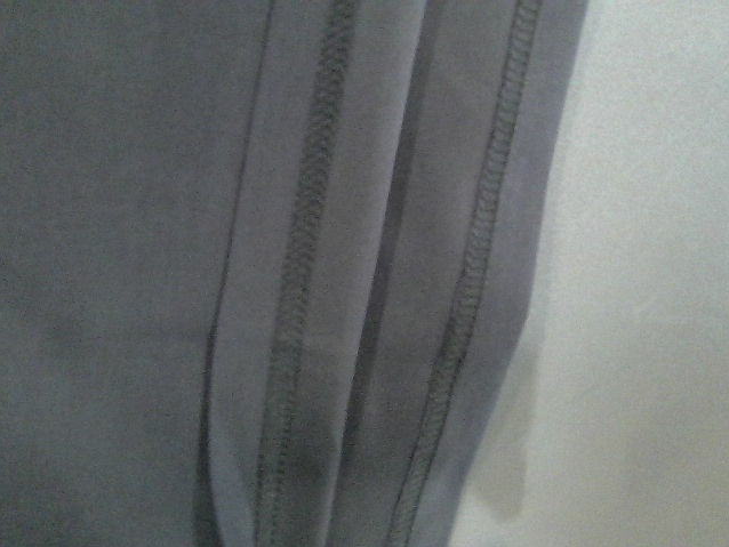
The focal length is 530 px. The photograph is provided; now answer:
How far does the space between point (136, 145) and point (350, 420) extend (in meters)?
0.09

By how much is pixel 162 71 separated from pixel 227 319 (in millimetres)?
61

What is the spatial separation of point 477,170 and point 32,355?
0.390 ft

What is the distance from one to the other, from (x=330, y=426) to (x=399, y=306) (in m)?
0.04

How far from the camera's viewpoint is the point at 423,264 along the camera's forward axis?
140mm

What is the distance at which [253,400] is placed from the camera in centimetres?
13.5

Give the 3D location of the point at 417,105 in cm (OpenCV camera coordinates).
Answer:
(1.3, -4.3, 13.4)

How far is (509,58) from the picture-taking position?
137mm

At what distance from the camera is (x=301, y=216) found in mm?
131

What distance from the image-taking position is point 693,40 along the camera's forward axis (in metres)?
0.15

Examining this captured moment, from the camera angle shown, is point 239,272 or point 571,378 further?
point 571,378

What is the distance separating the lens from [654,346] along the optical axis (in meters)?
0.17

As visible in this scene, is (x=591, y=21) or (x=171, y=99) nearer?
(x=171, y=99)

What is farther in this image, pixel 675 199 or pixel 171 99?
pixel 675 199

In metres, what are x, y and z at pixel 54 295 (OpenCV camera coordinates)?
(-0.073, 0.005, 0.125)

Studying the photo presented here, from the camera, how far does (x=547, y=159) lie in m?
0.15

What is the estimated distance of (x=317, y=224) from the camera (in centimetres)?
13.2

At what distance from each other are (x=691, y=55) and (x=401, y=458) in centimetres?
14.5

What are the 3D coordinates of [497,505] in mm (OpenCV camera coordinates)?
(40, 70, 160)

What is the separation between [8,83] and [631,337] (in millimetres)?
179

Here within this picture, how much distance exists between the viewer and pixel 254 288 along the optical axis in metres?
0.13
